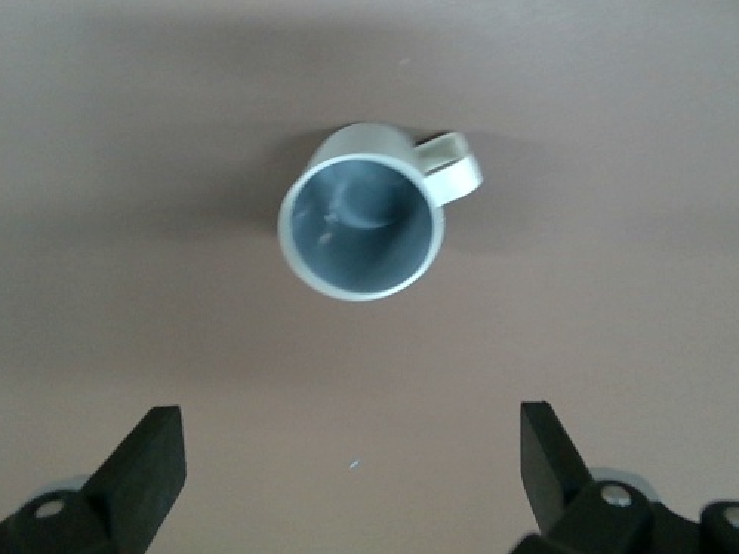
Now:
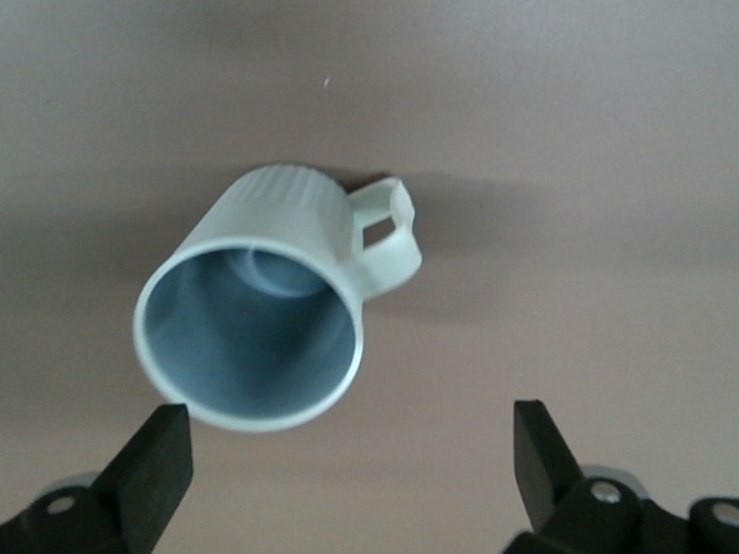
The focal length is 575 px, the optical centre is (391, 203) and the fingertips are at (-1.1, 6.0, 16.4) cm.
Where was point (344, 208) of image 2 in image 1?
[416, 154]
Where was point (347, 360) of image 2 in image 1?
[423, 254]
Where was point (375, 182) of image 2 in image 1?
[439, 137]
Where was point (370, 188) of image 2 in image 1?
[436, 141]
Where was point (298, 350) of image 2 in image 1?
[385, 252]
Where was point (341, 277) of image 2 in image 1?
[426, 186]
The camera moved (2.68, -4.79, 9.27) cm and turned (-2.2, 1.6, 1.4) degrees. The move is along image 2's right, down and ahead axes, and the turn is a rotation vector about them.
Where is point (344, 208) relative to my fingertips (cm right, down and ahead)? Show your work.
Same point in image 1: (416, 154)
Lens distortion: small
With the camera's turn undone = (416, 154) rotated by (2.2, -1.6, -1.4) degrees = (399, 131)
Disparity in y = 131 - 208 = -77 px
Pixels from centre = 131 - 203 = -72 px
Depth = (focal length * move down - pixels from centre * move ahead) / disparity = (575 * (-4.79) - (-72) * 9.27) / (-77) = (-2754.25 - (-667.44)) / (-77) = -2086.81 / (-77) = 27.1 cm
Right of the camera = (x - centre x) * depth / focal length = (344 - 391) * 27.1 / 575 = -2.2 cm
Down from the camera = (y - centre y) * depth / focal length = (208 - 203) * 27.1 / 575 = 0.2 cm
From the fingertips = (right, down, depth) - fingertips = (-2.2, 0.2, 27.1) - (-1.1, 6.0, 16.4) = (-1.1, -5.8, 10.7) cm
Between the fingers? no
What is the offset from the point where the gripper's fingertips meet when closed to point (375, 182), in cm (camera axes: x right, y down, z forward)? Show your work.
Same point in image 1: (439, 137)
Lens distortion: small
With the camera's turn undone = (439, 137) rotated by (2.2, -1.6, -1.4) degrees = (421, 114)
Disparity in y = 114 - 182 = -68 px
Pixels from centre = 114 - 203 = -89 px
Depth = (focal length * move down - pixels from centre * move ahead) / disparity = (575 * (-4.79) - (-89) * 9.27) / (-68) = (-2754.25 - (-825.03)) / (-68) = -1929.22 / (-68) = 28.4 cm
Right of the camera = (x - centre x) * depth / focal length = (375 - 391) * 28.4 / 575 = -0.8 cm
Down from the camera = (y - centre y) * depth / focal length = (182 - 203) * 28.4 / 575 = -1.0 cm
From the fingertips = (right, down, depth) - fingertips = (-0.8, -1.0, 28.4) - (-1.1, 6.0, 16.4) = (0.3, -7.0, 12.0) cm
Between the fingers? no
